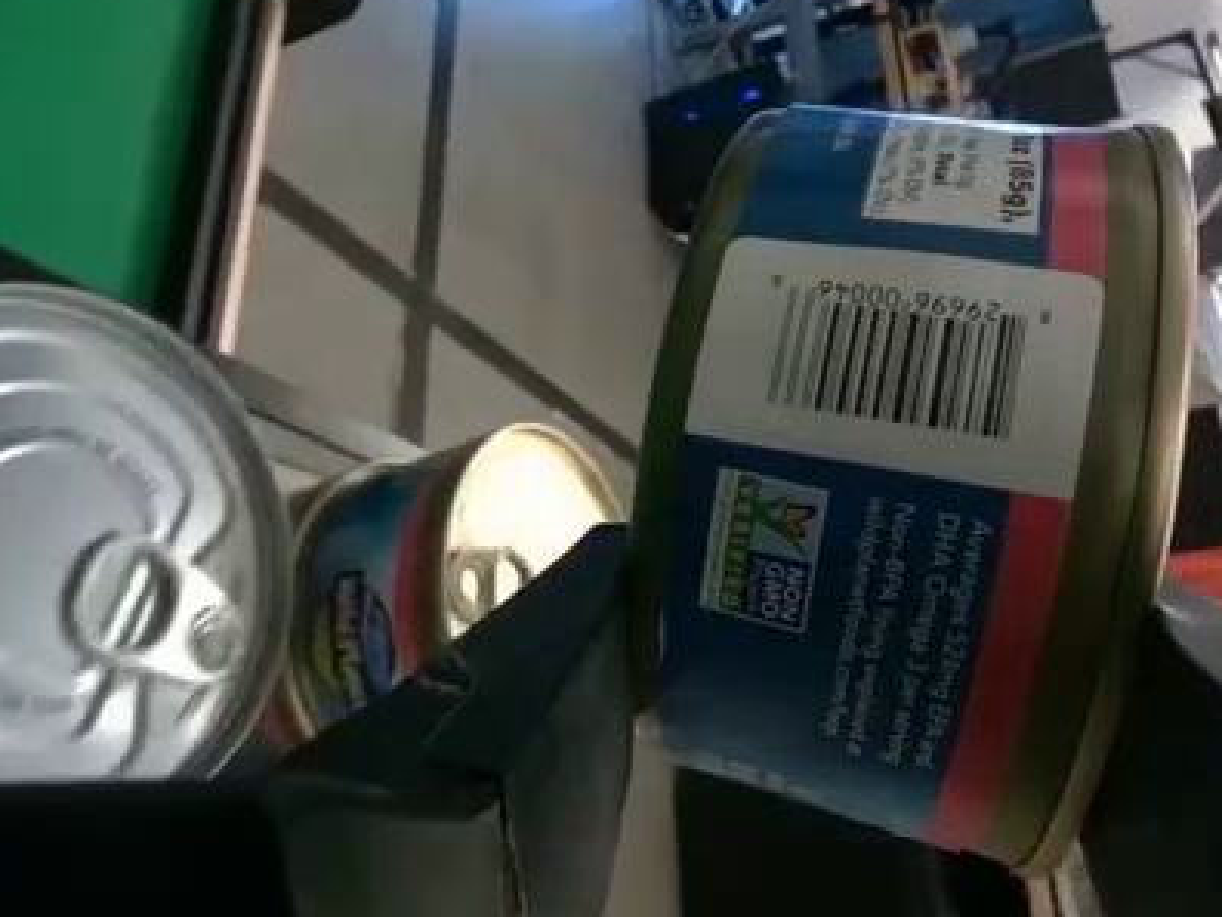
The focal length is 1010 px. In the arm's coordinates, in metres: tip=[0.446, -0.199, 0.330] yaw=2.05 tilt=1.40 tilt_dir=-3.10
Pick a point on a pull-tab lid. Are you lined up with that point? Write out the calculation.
Pull-tab lid: pixel (32, 529)
Where the gripper would land if it went straight down: (56, 741)
Gap right in the image ≈ -0.019 m
Gap up in the image ≈ 0.024 m
Image right, in the arm's axes = (cos(yaw), sin(yaw)) = (cos(2.05), sin(2.05)) = (-0.461, 0.887)
Image up, in the arm's axes = (-sin(yaw), cos(yaw)) = (-0.887, -0.461)
Move = gap right × image right + gap up × image up = -0.019 × (-0.461, 0.887) + 0.024 × (-0.887, -0.461) = (-0.013, -0.028) m
New position = tip + move = (0.446, -0.199) + (-0.013, -0.028) = (0.433, -0.227) m
Distance to move = √((-0.013)² + (-0.028)²) = 0.031 m
Lined up (within 0.02 m)? 0.031 ≥ 0.02, so no
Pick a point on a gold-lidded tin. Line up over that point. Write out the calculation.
Gold-lidded tin: pixel (430, 535)
Where the gripper would land if it went straight down: (56, 741)
Gap right in the image ≈ 0.045 m
Gap up in the image ≈ 0.060 m
Image right, in the arm's axes = (cos(yaw), sin(yaw)) = (cos(2.05), sin(2.05)) = (-0.461, 0.887)
Image up, in the arm's axes = (-sin(yaw), cos(yaw)) = (-0.887, -0.461)
Move = gap right × image right + gap up × image up = 0.045 × (-0.461, 0.887) + 0.060 × (-0.887, -0.461) = (-0.074, 0.012) m
New position = tip + move = (0.446, -0.199) + (-0.074, 0.012) = (0.372, -0.187) m
Distance to move = √((-0.074)² + 0.012²) = 0.075 m
Lined up already (within 0.02 m)? 0.075 ≥ 0.02, so no
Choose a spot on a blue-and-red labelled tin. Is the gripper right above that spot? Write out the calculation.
Blue-and-red labelled tin: pixel (918, 415)
Where the gripper would land if it went straight down: (56, 741)
Gap right in the image ≈ -0.025 m, after correcting for the viewing angle (in raw pixels, the point is right of the landing spot)
Gap up in the image ≈ -0.002 m
Image right, in the arm's axes = (cos(yaw), sin(yaw)) = (cos(2.05), sin(2.05)) = (-0.461, 0.887)
Image up, in the arm's axes = (-sin(yaw), cos(yaw)) = (-0.887, -0.461)
Move = gap right × image right + gap up × image up = -0.025 × (-0.461, 0.887) + (-0.002) × (-0.887, -0.461) = (0.013, -0.021) m
New position = tip + move = (0.446, -0.199) + (0.013, -0.021) = (0.459, -0.220) m
Distance to move = √(0.013² + (-0.021)²) = 0.025 m
Lined up (within 0.02 m)? 0.025 ≥ 0.02, so no
